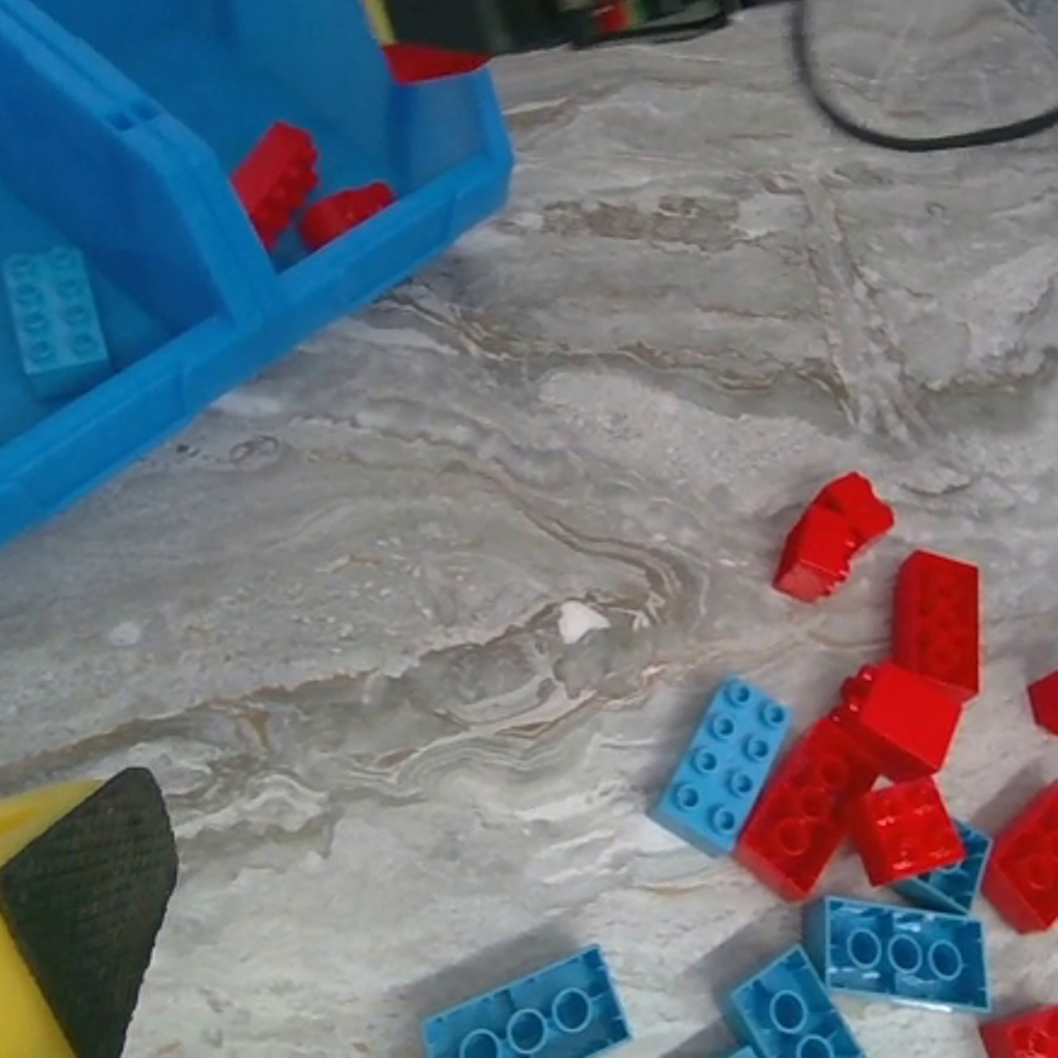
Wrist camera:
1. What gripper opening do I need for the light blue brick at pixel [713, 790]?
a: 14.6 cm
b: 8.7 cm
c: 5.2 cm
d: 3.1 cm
d: 3.1 cm
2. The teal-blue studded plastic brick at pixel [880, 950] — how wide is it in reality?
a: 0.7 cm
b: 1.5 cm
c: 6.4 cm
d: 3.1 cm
d: 3.1 cm
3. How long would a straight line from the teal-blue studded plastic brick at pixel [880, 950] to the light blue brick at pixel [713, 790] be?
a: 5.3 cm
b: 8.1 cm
b: 8.1 cm
